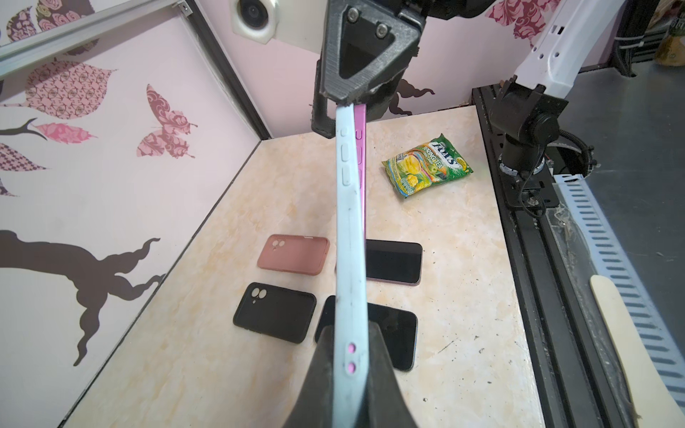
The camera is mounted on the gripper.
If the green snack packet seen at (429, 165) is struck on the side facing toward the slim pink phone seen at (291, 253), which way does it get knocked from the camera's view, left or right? Right.
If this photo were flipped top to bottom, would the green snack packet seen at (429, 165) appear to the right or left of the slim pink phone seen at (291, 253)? Right.
